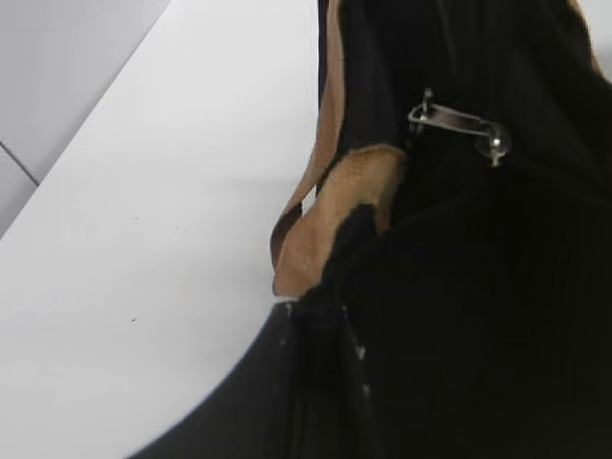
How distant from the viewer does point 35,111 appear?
446 millimetres

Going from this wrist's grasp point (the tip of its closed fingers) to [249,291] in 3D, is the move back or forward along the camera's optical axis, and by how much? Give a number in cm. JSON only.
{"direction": "forward", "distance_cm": 20.1}

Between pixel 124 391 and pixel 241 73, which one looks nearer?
pixel 124 391

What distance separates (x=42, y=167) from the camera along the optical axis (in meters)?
0.455

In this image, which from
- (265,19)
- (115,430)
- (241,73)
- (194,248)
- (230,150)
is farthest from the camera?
(265,19)

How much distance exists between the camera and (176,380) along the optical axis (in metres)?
0.290

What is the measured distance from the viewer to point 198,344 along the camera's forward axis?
303 mm

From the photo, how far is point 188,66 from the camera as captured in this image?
533 millimetres

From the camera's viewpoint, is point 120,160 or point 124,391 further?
point 120,160

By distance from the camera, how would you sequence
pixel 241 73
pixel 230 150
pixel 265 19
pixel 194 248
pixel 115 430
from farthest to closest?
pixel 265 19
pixel 241 73
pixel 230 150
pixel 194 248
pixel 115 430

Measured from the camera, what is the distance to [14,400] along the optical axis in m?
0.304

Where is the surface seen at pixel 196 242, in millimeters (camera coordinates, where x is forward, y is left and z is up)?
(360, 84, -22)

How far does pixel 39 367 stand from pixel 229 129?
0.807 feet

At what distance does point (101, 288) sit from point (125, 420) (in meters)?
0.106

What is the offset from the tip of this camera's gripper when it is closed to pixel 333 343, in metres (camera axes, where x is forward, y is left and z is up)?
(-0.017, -0.004, 0.003)

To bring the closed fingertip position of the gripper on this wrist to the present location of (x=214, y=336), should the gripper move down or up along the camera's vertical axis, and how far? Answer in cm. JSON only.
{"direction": "down", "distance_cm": 4.7}

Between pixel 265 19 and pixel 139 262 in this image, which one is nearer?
pixel 139 262

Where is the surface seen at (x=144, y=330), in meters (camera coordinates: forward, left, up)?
(0.318, 0.108, -0.078)

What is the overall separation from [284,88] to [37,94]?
0.233m

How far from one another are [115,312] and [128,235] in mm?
70

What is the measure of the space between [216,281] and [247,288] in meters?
0.025

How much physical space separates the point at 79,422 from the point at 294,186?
214 millimetres

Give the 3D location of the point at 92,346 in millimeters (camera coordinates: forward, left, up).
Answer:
(319, 144, -89)

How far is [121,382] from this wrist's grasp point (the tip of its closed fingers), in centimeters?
22.4

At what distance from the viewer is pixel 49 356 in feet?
1.051

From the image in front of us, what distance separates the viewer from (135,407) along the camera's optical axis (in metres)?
0.284

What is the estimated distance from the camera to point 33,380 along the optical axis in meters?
0.311
